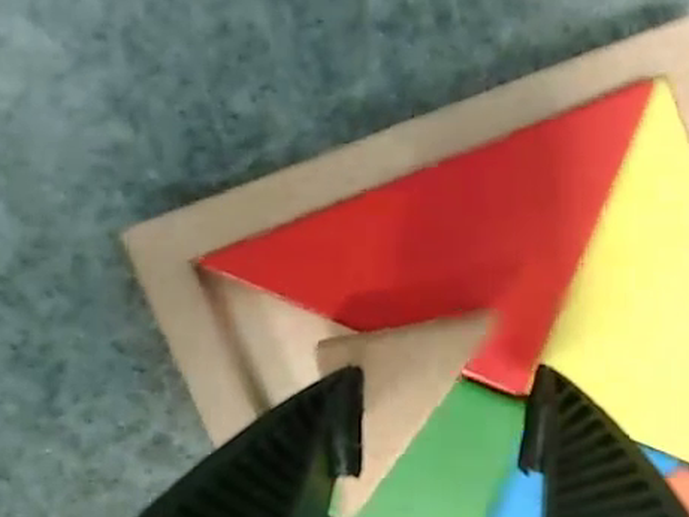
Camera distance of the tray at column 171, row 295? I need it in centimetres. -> 13.2 cm
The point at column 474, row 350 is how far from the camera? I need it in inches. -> 5.1 in
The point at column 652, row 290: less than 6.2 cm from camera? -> No
